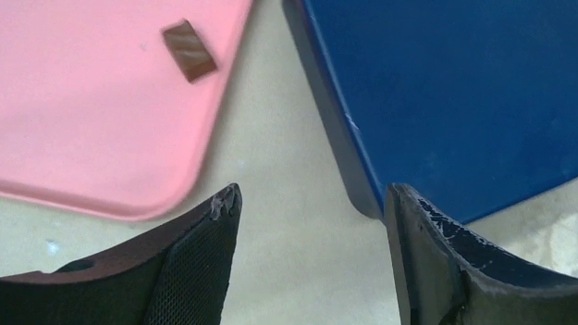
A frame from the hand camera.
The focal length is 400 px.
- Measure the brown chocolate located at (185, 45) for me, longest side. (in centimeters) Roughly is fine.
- about 4 cm
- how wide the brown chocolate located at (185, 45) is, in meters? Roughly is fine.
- about 0.02 m
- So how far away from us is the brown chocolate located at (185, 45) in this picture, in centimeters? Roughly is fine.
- about 25 cm
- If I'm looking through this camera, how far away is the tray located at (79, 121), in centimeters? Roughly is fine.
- about 24 cm
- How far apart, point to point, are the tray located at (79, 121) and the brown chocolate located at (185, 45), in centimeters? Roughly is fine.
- about 8 cm
